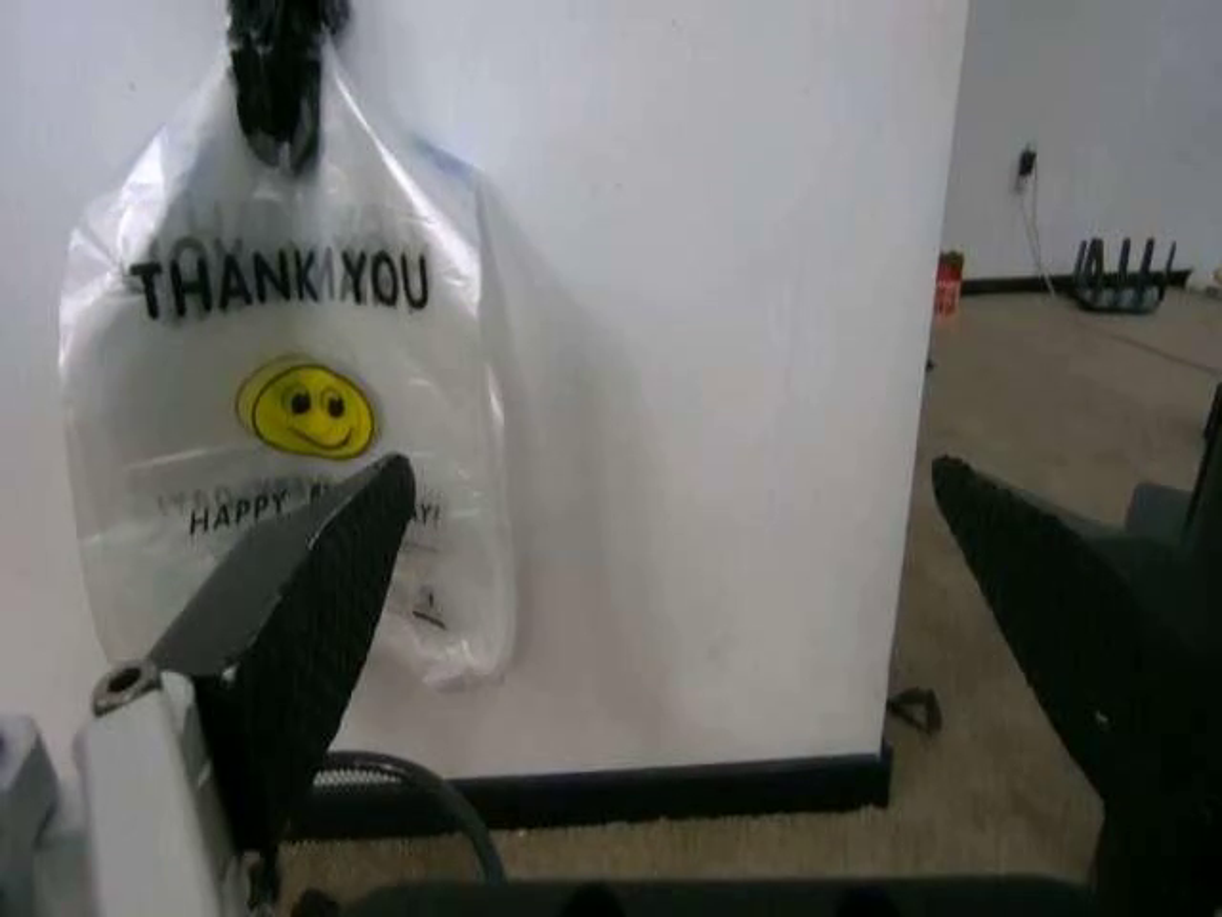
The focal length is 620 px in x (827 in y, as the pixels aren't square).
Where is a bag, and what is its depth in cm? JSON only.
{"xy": [287, 383], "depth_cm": 49.7}
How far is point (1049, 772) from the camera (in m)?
0.70
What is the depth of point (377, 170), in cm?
43.2
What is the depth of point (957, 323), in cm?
231.4
